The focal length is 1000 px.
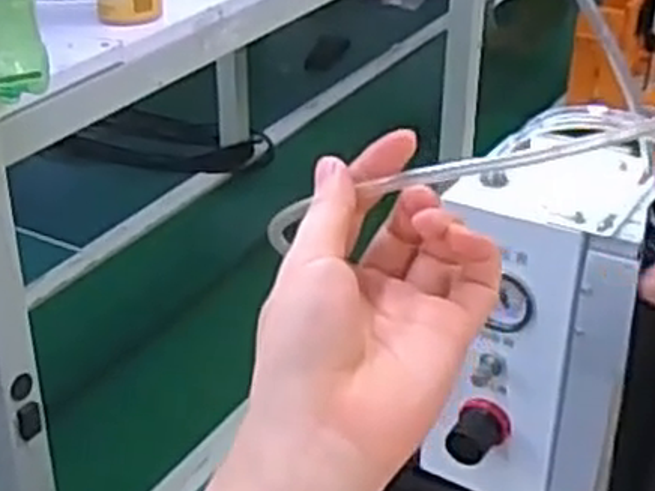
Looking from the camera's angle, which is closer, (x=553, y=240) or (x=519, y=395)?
(x=553, y=240)

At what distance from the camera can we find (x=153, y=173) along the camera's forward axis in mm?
2179

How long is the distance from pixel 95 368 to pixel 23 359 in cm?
96.7

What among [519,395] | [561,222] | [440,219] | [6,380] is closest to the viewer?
[440,219]

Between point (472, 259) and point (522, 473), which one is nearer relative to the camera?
point (472, 259)

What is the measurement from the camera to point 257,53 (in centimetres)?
251.7

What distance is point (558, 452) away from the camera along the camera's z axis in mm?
724

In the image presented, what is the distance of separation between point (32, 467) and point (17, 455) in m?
0.028

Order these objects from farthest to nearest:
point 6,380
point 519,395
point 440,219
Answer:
point 6,380, point 519,395, point 440,219

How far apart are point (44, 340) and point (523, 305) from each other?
3.919ft

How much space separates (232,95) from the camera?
1981 millimetres

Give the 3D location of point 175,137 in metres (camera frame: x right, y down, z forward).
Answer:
(-0.313, -0.222, 2.031)

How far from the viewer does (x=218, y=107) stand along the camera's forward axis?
198.8cm

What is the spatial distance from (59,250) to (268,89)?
96.2 centimetres

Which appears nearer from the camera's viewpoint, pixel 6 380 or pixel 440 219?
pixel 440 219

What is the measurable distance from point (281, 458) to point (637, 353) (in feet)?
0.729

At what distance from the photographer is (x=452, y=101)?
1.726 meters

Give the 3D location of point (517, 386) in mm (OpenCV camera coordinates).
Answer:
(125, 96, 713)

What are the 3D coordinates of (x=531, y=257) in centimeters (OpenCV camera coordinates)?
(12.4, 0.7, 65.8)

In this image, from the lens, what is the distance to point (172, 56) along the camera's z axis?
3.303 ft

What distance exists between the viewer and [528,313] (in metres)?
0.680

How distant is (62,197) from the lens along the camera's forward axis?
2.007m

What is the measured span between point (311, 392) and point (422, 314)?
0.207 feet
